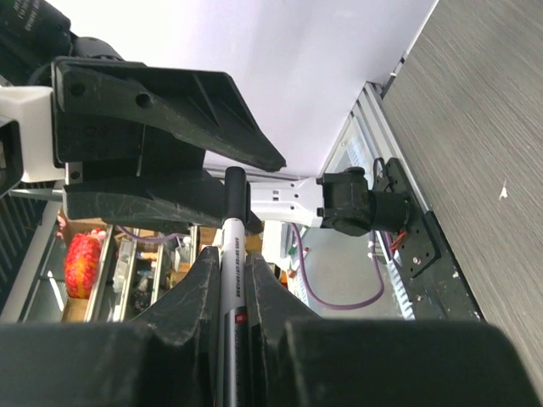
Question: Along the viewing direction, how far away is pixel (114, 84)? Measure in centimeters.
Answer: Around 18.2 cm.

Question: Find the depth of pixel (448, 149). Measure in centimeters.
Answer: Pixel (448, 149) sits about 52.0 cm away.

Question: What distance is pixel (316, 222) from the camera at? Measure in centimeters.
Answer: Around 53.2 cm.

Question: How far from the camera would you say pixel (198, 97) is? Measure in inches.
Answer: Roughly 8.6 in from the viewpoint.

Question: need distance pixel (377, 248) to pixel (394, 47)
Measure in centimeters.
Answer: Just about 37.9 cm.

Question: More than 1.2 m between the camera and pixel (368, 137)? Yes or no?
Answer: No.

